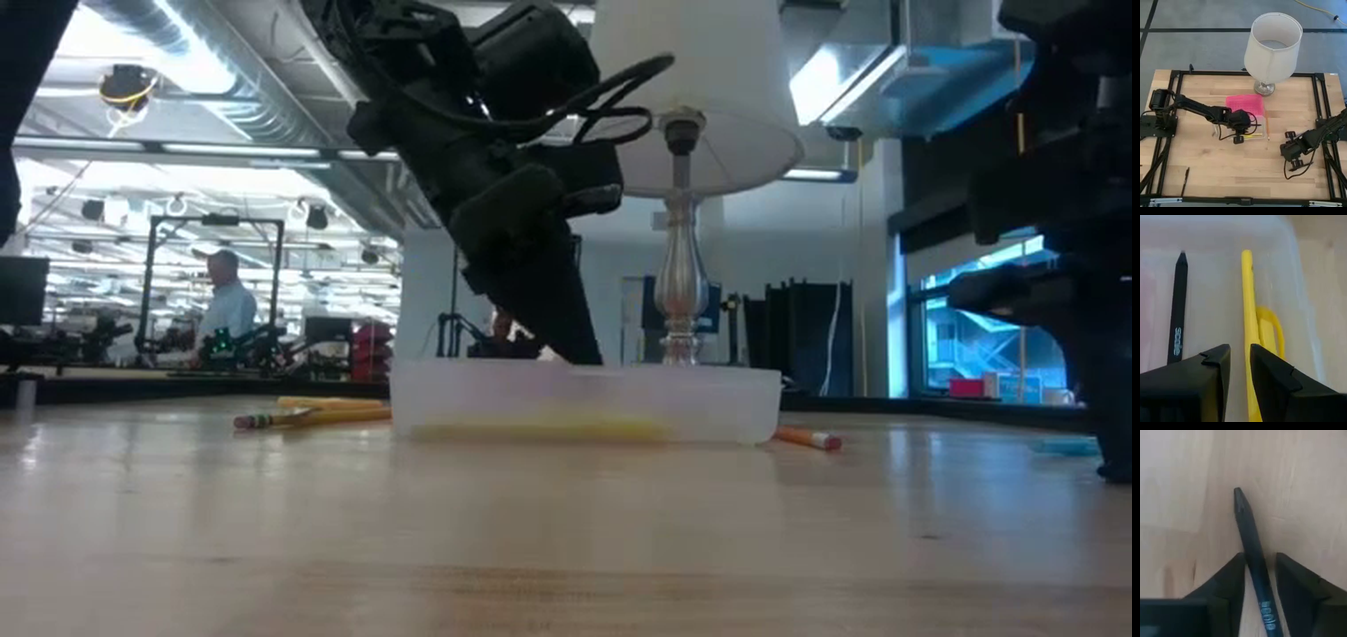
How far left or right of the fingertips is the black pen at (1177, 306)? I need it in cm. Answer in JSON. Count right as positive. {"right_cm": -4.1}
How much approach distance remains between the fingertips and the black pen at (1177, 306)? I need it in cm. Answer in JSON. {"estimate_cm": 4.4}
I want to point straight at the black pen at (1177, 306). In my camera view, up or down? Answer in JSON. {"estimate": "up"}
